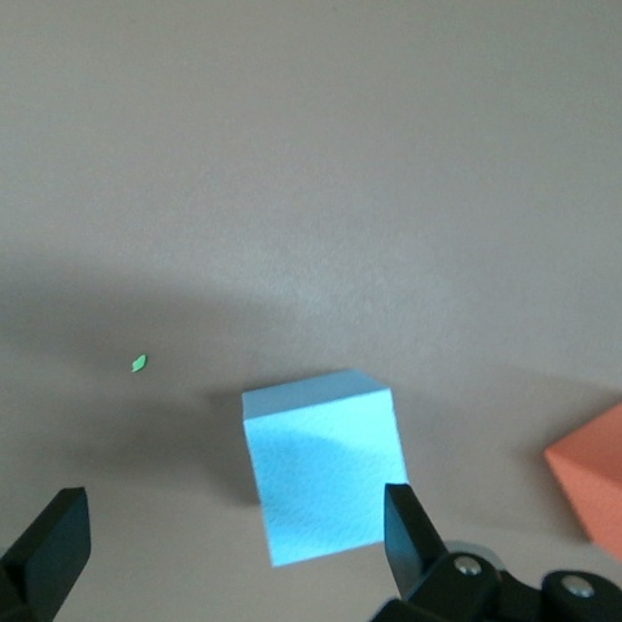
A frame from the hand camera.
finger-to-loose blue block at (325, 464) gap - 4.6 cm.
